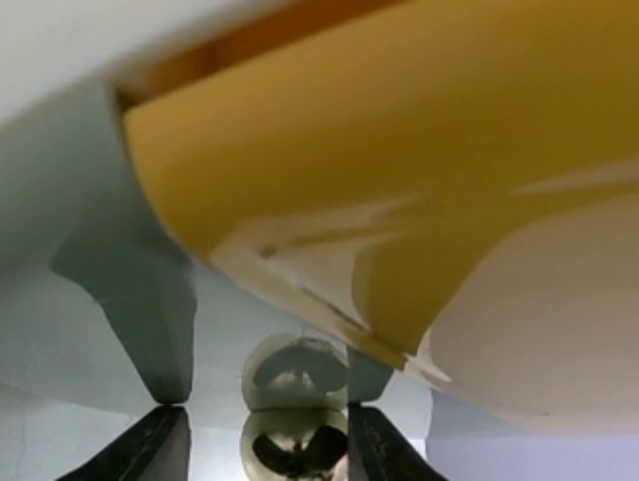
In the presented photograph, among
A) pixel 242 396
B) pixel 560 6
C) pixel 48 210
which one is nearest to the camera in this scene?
pixel 560 6

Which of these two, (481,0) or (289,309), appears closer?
(481,0)

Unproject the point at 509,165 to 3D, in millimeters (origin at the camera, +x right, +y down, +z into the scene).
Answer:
(14, -6, 60)

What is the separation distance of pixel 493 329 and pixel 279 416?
58 millimetres

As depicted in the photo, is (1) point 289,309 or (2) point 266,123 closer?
(2) point 266,123

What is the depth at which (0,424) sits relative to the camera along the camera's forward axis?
0.156 meters

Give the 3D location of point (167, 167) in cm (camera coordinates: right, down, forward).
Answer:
(-1.2, -0.6, 6.4)

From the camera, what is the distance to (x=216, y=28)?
61 mm

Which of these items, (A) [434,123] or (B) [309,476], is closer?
(A) [434,123]

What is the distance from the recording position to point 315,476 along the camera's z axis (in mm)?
143

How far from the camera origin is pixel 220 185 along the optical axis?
6.4 centimetres

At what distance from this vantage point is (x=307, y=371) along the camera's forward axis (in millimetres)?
123

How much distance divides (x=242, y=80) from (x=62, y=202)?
0.084ft

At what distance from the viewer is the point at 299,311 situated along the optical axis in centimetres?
9.4

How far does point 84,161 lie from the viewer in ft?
0.230

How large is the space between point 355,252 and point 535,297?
0.086 ft

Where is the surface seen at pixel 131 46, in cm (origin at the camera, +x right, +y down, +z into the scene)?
(-1.5, -1.5, 6.4)

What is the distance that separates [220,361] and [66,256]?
0.042 m

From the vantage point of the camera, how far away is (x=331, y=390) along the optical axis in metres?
0.136

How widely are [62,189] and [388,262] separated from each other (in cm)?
3.2

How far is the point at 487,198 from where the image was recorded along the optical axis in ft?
0.213

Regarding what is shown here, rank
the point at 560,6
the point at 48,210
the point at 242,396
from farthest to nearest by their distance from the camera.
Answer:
1. the point at 242,396
2. the point at 48,210
3. the point at 560,6
